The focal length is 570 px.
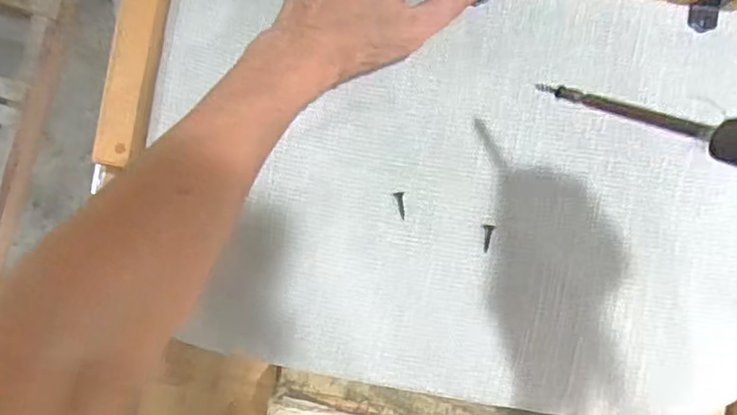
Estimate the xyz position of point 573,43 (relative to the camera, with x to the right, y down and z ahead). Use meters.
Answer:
(0.137, -0.111, 0.408)

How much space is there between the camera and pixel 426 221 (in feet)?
1.294

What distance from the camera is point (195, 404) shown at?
462 mm

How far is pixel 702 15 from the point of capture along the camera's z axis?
0.409 metres

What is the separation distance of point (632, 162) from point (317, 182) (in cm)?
20.9

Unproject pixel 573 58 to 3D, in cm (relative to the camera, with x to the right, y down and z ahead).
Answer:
(13.7, -10.1, 40.8)

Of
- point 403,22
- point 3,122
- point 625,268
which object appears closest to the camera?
point 403,22

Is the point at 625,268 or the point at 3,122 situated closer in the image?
the point at 625,268

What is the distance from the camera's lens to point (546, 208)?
399 millimetres

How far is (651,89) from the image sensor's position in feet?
1.353

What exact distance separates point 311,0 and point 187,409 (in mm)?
337

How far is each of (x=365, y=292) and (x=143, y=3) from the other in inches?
10.29

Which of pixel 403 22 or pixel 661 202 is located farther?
pixel 661 202

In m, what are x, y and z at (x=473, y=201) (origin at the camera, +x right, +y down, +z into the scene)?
(0.069, -0.004, 0.395)

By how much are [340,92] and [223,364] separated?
243mm

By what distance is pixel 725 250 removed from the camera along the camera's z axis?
1.340ft

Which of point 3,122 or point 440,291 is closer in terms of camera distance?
point 440,291

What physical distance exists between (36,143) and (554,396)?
1132mm

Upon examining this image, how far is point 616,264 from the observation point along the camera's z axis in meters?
0.401

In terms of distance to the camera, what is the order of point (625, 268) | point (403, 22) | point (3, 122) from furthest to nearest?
point (3, 122), point (625, 268), point (403, 22)

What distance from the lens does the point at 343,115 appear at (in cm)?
39.5

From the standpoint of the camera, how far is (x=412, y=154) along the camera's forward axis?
0.395 meters

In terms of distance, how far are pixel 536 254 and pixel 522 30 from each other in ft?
0.496
